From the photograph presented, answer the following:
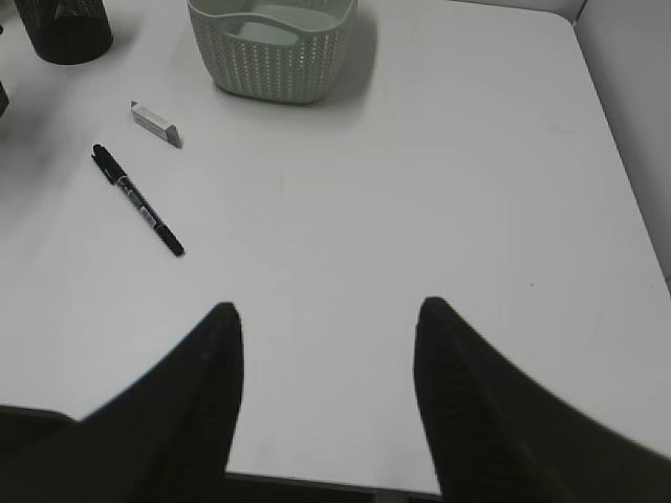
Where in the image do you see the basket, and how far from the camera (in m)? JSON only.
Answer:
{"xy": [274, 47], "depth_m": 0.448}

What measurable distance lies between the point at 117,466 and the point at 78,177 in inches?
16.67

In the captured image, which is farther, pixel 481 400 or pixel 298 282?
pixel 298 282

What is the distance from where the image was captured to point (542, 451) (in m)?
0.065

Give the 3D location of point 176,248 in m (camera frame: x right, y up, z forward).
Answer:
(-0.122, -0.012, 0.391)

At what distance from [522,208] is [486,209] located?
3.2 centimetres

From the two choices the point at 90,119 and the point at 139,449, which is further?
the point at 90,119

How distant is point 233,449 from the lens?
31.5 centimetres

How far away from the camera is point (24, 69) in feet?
1.668

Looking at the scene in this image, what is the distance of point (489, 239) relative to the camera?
0.428 metres

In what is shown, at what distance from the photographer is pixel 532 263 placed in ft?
1.366

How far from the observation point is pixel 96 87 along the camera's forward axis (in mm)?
501

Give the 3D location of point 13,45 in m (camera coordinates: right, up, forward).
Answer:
(-0.331, 0.191, 0.528)

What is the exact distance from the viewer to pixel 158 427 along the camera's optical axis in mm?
72

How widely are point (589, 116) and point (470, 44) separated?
0.511 ft

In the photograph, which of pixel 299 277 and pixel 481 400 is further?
pixel 299 277

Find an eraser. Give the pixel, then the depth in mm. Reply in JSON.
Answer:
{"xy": [155, 123], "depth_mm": 460}

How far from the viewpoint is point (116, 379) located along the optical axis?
1.098 feet

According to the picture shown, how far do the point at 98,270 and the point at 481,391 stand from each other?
0.360m
